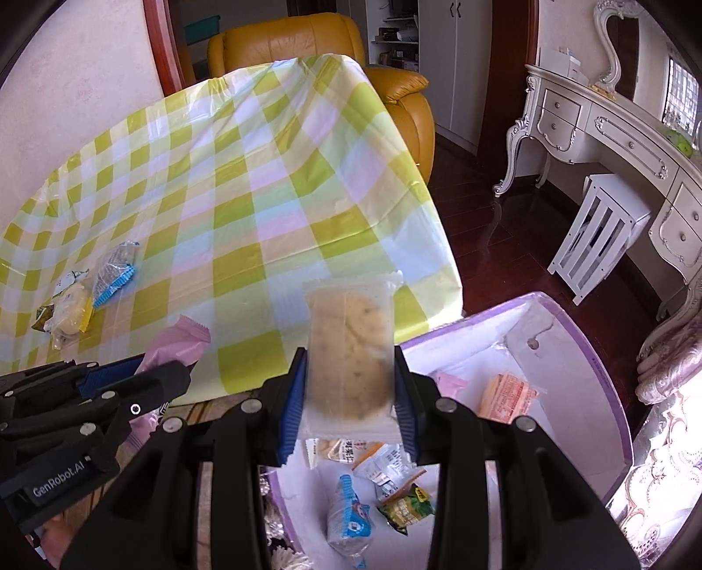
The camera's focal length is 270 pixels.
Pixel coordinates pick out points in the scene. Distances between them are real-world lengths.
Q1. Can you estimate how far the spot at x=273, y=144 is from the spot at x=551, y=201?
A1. Around 1692 millimeters, point to point.

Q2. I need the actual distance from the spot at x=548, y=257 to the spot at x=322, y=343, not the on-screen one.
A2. It's about 1311 millimeters.

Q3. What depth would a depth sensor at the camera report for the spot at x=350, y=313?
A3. That's 121 millimeters.

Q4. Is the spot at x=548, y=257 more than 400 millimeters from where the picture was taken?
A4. yep

